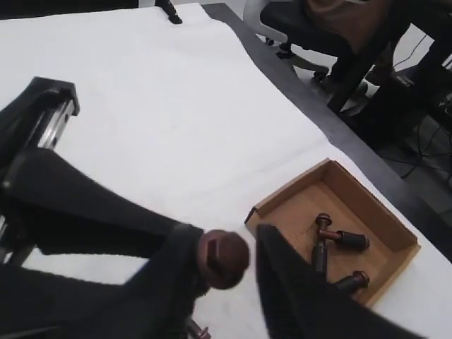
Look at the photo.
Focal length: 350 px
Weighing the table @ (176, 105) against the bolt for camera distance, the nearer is the bolt.
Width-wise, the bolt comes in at 0.7 inches.
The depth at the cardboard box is 17.9 inches.
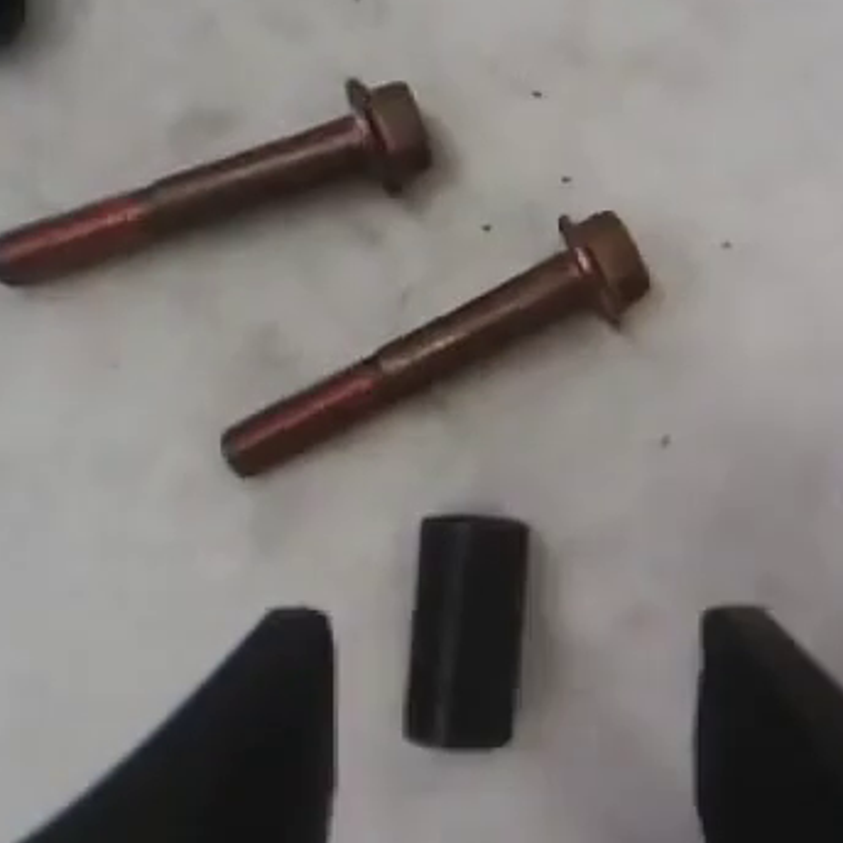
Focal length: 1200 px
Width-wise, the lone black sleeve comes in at 0.7 inches.
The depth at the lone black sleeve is 7.4 inches.
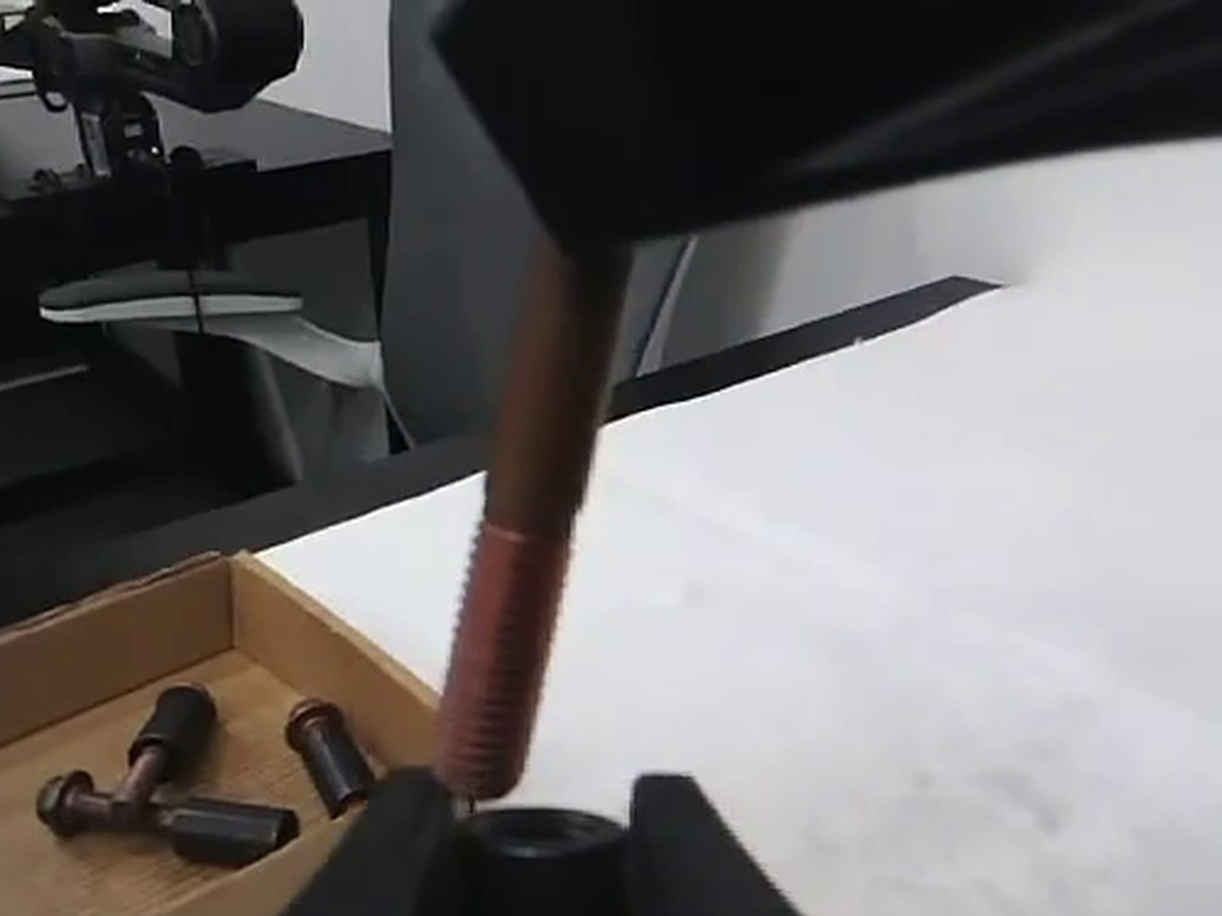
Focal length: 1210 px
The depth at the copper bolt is 4.1 inches.
